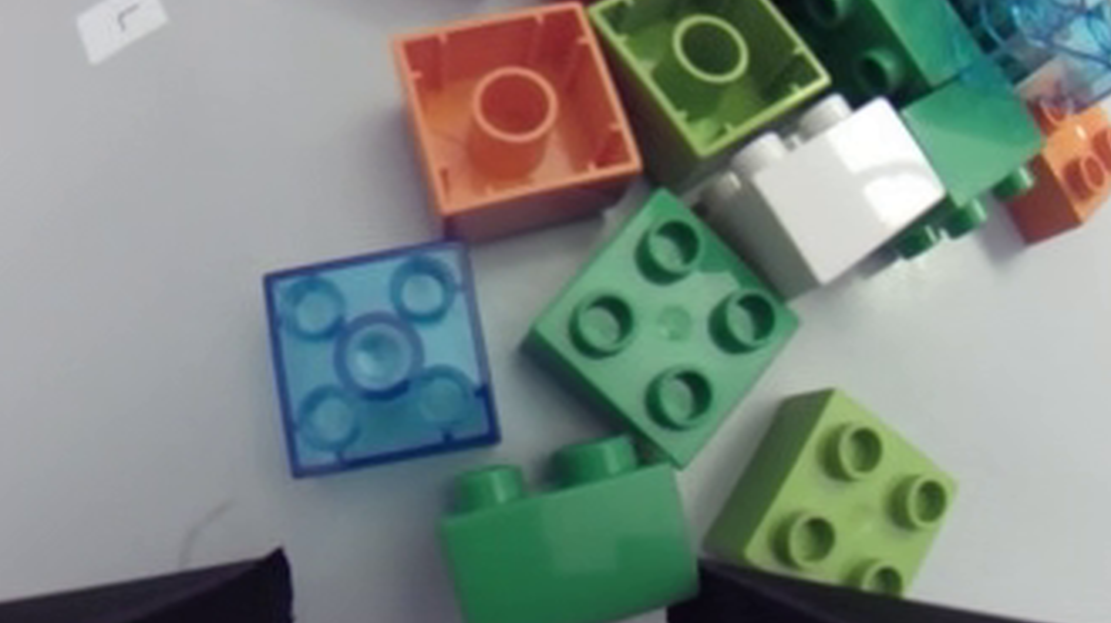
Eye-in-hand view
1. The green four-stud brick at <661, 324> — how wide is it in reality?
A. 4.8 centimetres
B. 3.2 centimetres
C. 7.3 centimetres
B.
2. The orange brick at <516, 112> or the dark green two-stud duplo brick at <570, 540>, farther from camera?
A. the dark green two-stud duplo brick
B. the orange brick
B.
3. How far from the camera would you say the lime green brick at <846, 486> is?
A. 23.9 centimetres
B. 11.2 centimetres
B.
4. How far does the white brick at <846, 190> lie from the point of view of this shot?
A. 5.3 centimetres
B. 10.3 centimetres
B.
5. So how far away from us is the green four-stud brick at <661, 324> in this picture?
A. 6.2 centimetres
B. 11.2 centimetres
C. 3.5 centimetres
B.
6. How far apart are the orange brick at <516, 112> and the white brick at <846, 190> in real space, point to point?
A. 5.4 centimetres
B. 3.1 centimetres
A.
